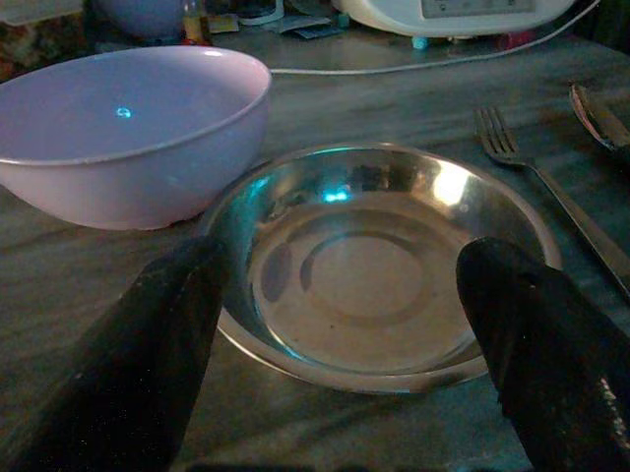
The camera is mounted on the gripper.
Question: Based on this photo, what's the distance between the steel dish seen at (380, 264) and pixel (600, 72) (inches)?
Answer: The distance is about 13.3 inches.

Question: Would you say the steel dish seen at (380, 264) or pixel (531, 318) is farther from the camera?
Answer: The steel dish seen at (380, 264) is farther.

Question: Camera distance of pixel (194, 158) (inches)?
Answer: That's 6.3 inches.

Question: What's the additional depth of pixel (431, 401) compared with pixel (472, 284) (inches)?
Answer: 1.6 inches more distance.

